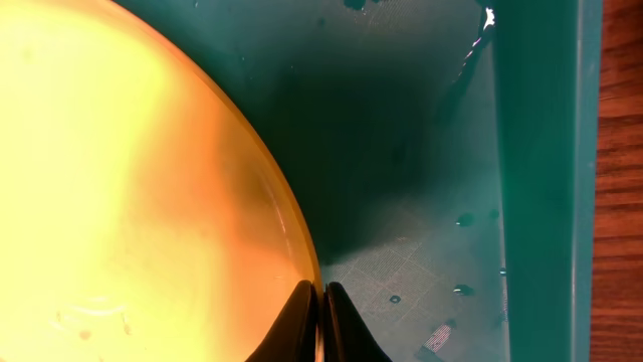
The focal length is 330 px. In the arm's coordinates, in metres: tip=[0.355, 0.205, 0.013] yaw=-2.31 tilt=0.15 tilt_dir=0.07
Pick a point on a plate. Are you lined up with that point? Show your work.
Plate: at (131, 181)
Where the gripper would land: (322, 271)
Error right in the picture ~ -0.060 m
Error up in the picture ~ 0.030 m
Picture right, in the arm's axes = (cos(yaw), sin(yaw)) = (cos(-2.31), sin(-2.31)) = (-0.674, -0.739)
Picture up, in the arm's axes = (-sin(yaw), cos(yaw)) = (0.739, -0.674)
Move = error right * picture right + error up * picture up = -0.060 * (-0.674, -0.739) + 0.030 * (0.739, -0.674) = (0.063, 0.024) m
New position = tip + move = (0.355, 0.205) + (0.063, 0.024) = (0.418, 0.229) m
Distance to move = sqrt(0.063**2 + 0.024**2) = 0.067 m
Lined up (within 0.02 m)? 0.067 >= 0.02, so no
